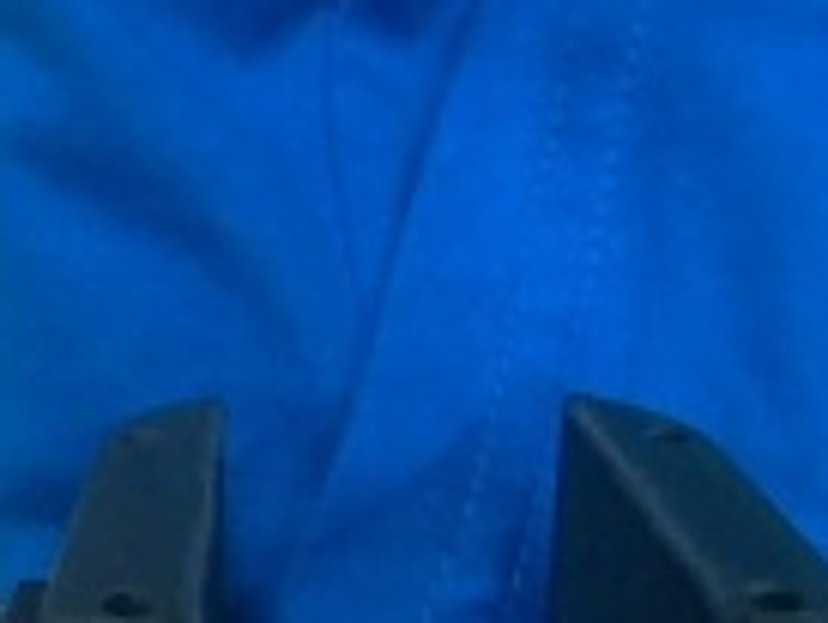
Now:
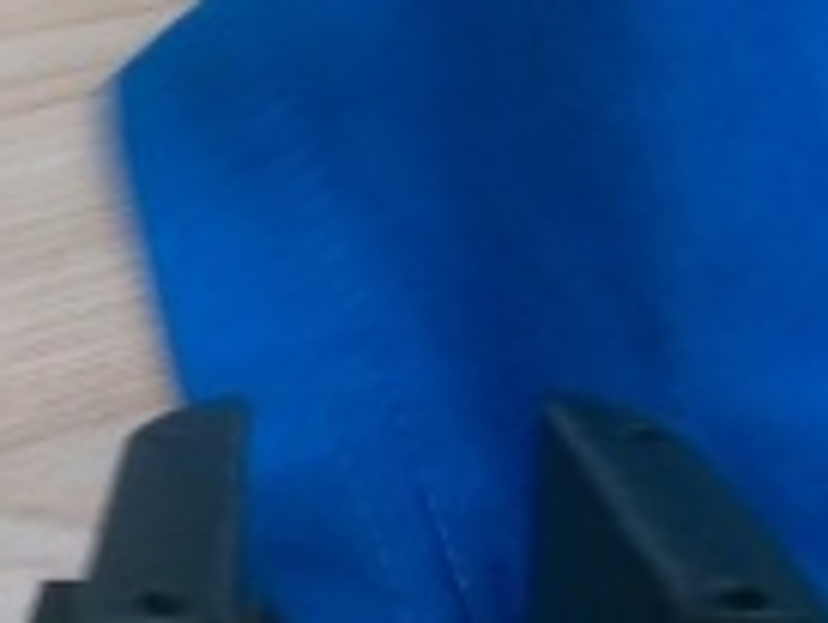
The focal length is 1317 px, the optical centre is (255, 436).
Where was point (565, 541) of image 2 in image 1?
on the gripper
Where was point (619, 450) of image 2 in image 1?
on the gripper
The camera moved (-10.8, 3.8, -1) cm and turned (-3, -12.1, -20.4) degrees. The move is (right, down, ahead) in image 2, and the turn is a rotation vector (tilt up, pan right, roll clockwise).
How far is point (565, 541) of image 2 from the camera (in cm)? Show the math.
In image 1: it moves with the camera, so can't triangulate
Depth by eye ≈ 8.8 cm
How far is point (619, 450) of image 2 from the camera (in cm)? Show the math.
In image 1: it moves with the camera, so can't triangulate
Depth by eye ≈ 8.8 cm
